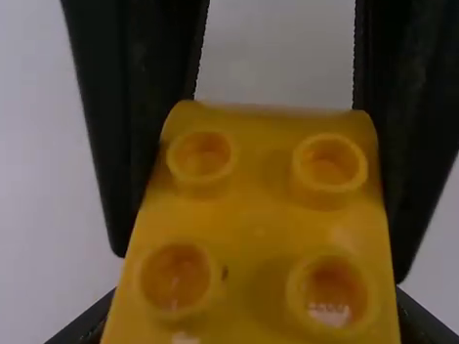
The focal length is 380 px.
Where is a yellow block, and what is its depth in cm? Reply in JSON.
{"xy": [256, 289], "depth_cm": 4.8}
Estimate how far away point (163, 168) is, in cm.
5.8
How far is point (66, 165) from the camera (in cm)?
12.9
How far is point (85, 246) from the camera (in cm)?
11.4
